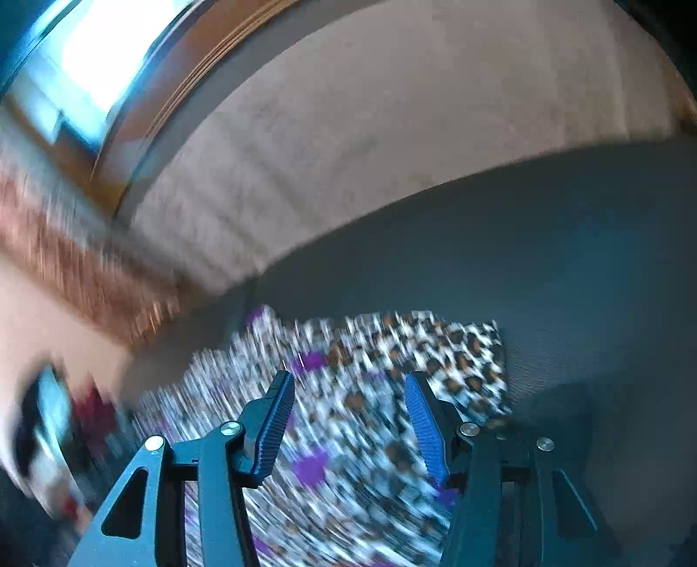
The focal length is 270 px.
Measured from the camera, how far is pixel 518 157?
32.2 cm

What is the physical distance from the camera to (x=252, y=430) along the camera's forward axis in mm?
79

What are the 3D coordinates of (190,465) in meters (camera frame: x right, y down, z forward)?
(-0.051, 0.053, 0.063)

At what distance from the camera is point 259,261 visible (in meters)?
0.579

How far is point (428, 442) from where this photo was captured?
85 mm

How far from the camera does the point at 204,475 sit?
0.055 meters

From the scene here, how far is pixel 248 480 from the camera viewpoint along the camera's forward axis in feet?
0.208

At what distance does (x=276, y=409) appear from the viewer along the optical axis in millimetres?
93

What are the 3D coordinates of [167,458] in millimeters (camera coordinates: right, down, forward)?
(-59, 51, 61)

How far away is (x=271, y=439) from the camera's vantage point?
8.2 centimetres
